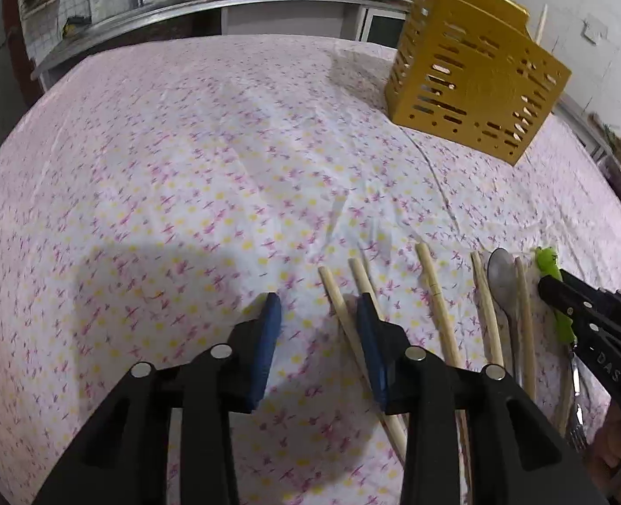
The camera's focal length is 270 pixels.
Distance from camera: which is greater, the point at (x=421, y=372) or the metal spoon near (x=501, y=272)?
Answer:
The metal spoon near (x=501, y=272)
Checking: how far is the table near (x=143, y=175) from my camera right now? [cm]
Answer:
Roughly 14.6 cm
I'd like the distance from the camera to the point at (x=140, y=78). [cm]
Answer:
Roughly 21.2 cm
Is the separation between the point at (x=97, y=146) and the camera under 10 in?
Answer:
Yes
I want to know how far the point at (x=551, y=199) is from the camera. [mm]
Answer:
Roughly 202 mm
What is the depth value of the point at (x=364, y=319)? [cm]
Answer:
Roughly 10.3 cm
